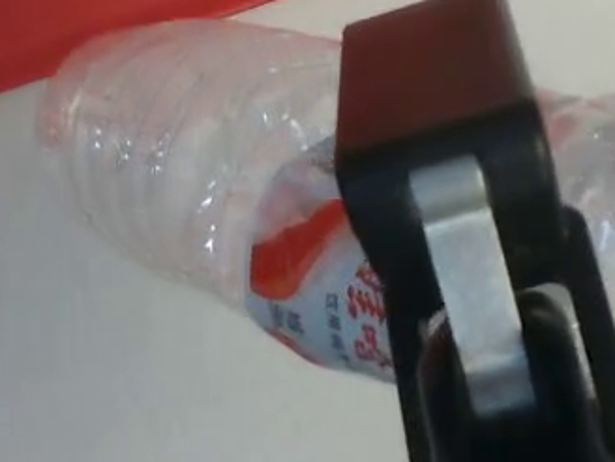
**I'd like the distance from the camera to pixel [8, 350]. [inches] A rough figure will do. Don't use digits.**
Twenty-two inches.

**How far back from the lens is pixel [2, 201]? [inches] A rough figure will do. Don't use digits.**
Twenty inches.

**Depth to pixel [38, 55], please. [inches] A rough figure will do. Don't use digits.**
Nineteen inches.

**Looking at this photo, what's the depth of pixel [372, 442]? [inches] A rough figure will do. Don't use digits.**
Twenty-seven inches.

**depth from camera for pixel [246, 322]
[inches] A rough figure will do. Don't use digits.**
Twenty-four inches.

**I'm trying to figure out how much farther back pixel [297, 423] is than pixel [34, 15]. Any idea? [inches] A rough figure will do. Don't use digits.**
Seven inches.

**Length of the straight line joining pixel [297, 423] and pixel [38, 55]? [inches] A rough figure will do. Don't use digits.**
Eleven inches.

